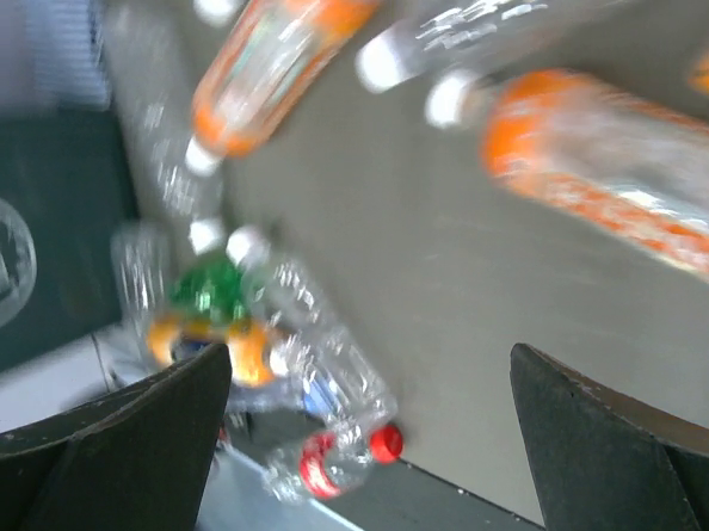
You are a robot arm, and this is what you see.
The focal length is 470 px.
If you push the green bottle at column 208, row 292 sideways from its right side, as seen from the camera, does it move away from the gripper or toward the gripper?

Away from the gripper

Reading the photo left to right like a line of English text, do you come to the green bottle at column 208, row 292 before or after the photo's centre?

Before

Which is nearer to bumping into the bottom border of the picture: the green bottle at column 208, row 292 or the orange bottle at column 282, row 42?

The green bottle

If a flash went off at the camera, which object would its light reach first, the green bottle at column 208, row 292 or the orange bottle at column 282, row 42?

The orange bottle

